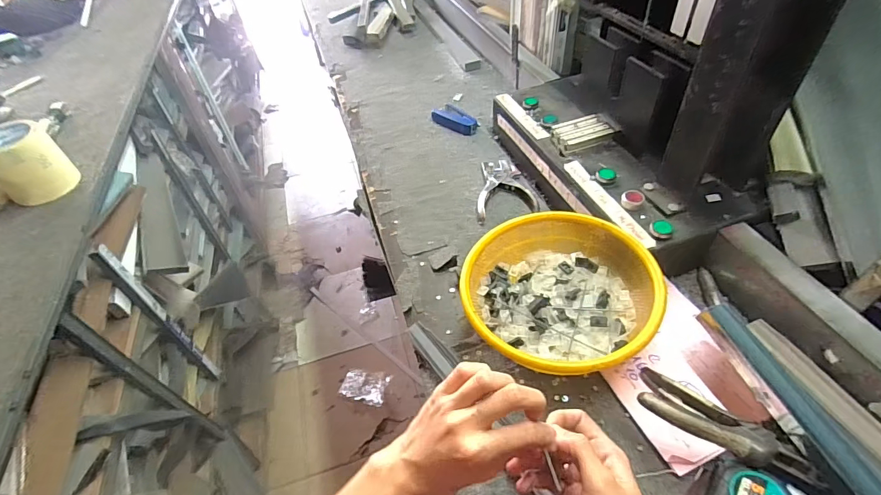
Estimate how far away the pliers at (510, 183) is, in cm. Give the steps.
Opposite edges: (475, 207), (541, 207)
True size across the line of sight ≈ 11.7 cm
Size in pixels = 541 − 475 = 66 px
Focal length ≈ 420 px
Depth = focal length × true size / size in pixels = 420 × 11.7 / 66 = 74.5 cm
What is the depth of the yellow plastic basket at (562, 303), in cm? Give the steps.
Opposite edges: (458, 291), (667, 291)
True size across the line of sight ≈ 26.7 cm
Size in pixels = 667 − 458 = 209 px
Depth = focal length × true size / size in pixels = 420 × 26.7 / 209 = 53.7 cm
